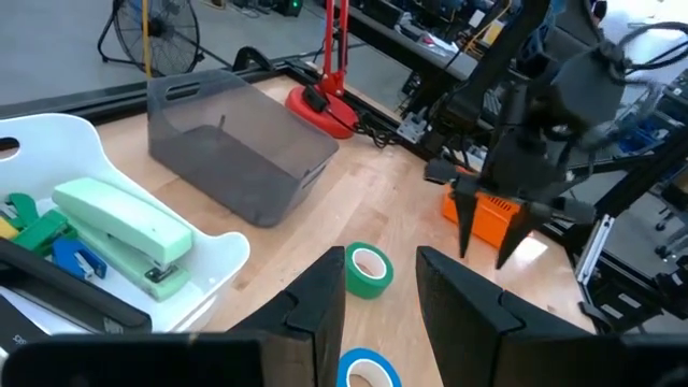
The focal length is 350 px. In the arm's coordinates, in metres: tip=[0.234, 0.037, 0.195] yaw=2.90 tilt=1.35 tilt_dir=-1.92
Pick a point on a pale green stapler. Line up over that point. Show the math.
Pale green stapler: pixel (140, 240)
Spot straight below the gripper: below the picture
Offset right in the picture ~ -0.106 m
Offset up in the picture ~ 0.113 m
Picture right, in the arm's axes = (cos(yaw), sin(yaw)) = (cos(2.90), sin(2.90)) = (-0.971, 0.239)
Picture up, in the arm's axes = (-sin(yaw), cos(yaw)) = (-0.239, -0.971)
Move = offset right * picture right + offset up * picture up = -0.106 * (-0.971, 0.239) + 0.113 * (-0.239, -0.971) = (0.076, -0.135) m
New position = tip + move = (0.234, 0.037) + (0.076, -0.135) = (0.310, -0.098) m
Distance to move = sqrt(0.076**2 + (-0.135)**2) = 0.155 m
Already lined up (within 0.02 m)? 0.155 >= 0.02, so no
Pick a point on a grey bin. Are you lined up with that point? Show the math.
Grey bin: pixel (247, 152)
Spot straight below the gripper: below the picture
Offset right in the picture ~ -0.072 m
Offset up in the picture ~ 0.354 m
Picture right, in the arm's axes = (cos(yaw), sin(yaw)) = (cos(2.90), sin(2.90)) = (-0.971, 0.239)
Picture up, in the arm's axes = (-sin(yaw), cos(yaw)) = (-0.239, -0.971)
Move = offset right * picture right + offset up * picture up = -0.072 * (-0.971, 0.239) + 0.354 * (-0.239, -0.971) = (-0.015, -0.361) m
New position = tip + move = (0.234, 0.037) + (-0.015, -0.361) = (0.219, -0.324) m
Distance to move = sqrt((-0.015)**2 + (-0.361)**2) = 0.361 m
Lined up (within 0.02 m)? 0.361 >= 0.02, so no
